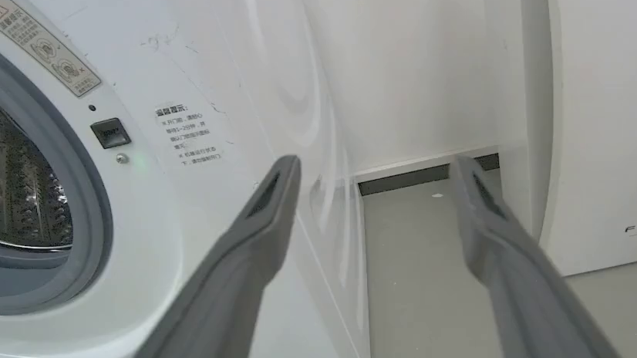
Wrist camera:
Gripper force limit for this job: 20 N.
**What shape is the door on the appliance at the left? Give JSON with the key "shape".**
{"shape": "round"}

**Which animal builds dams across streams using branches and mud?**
The beaver

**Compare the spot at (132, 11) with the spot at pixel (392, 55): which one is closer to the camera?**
The spot at (132, 11) and the spot at pixel (392, 55) differ in depth, and the closer of them is the spot at (132, 11).

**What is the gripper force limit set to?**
20 N

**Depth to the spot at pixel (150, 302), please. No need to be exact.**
The spot at pixel (150, 302) appears at a camera distance of 422 mm.

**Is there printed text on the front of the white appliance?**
Yes, there is.

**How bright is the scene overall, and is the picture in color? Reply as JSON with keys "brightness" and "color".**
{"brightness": "bright", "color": true}

